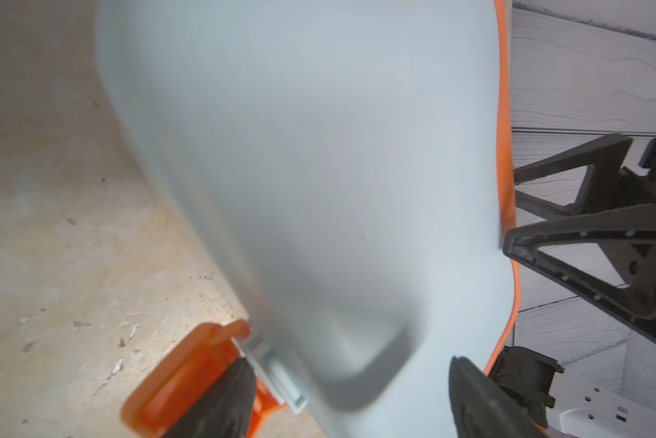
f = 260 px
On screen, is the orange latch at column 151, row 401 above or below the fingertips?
Below.
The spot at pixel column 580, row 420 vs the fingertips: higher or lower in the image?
Lower.
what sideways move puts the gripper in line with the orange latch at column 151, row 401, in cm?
Left 6.0 centimeters.
